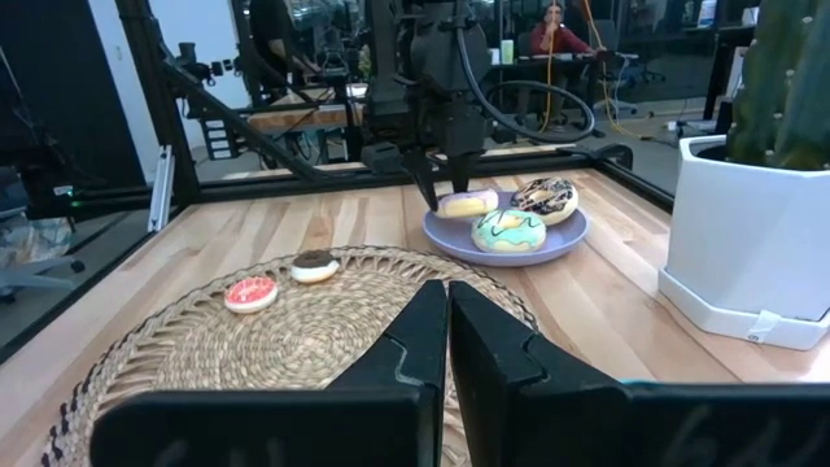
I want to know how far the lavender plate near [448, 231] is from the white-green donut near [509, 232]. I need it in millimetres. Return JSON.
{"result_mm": 90}
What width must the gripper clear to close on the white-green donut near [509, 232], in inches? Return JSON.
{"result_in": 3.2}
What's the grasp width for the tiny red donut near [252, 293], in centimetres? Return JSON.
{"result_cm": 4.7}
